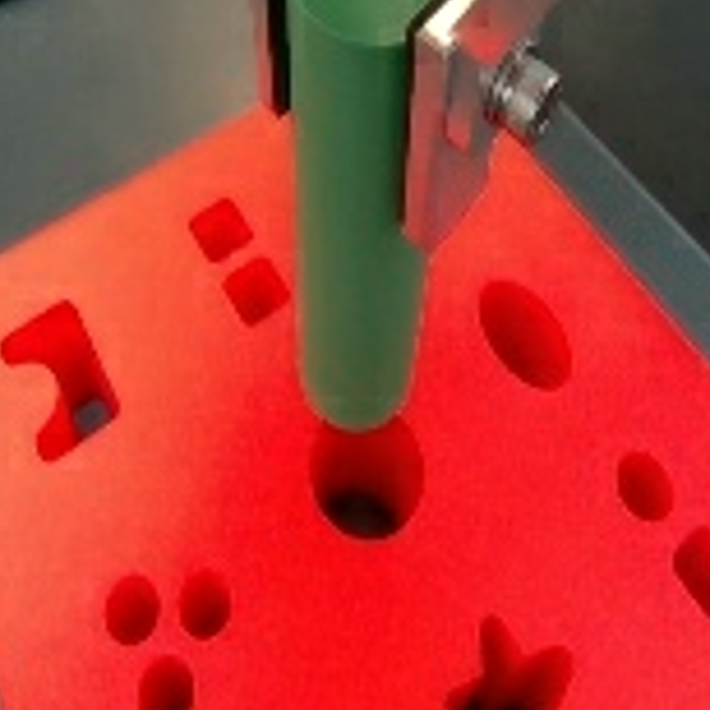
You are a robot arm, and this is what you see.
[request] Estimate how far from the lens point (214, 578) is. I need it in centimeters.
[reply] 20.9 centimeters
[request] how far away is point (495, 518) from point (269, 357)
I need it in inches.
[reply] 3.2 inches
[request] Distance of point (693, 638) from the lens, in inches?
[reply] 8.3 inches
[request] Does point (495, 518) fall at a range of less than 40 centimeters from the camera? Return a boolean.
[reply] true
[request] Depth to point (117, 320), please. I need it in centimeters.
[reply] 23.9 centimeters
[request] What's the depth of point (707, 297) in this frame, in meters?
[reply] 0.326 meters
